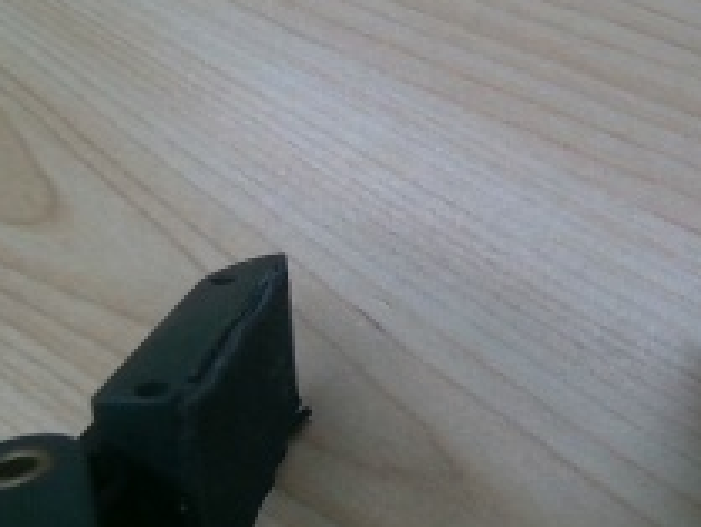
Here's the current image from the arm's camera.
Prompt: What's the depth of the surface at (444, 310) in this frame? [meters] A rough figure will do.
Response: That's 0.11 meters.

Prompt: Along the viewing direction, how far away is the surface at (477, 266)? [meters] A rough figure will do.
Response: Around 0.12 meters.

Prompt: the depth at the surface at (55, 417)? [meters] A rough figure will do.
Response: I'd estimate 0.11 meters.

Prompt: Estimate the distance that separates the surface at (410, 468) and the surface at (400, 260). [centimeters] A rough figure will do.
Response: Around 3 centimeters.

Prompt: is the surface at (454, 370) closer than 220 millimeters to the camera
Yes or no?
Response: yes

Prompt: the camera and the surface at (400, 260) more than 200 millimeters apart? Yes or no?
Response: no

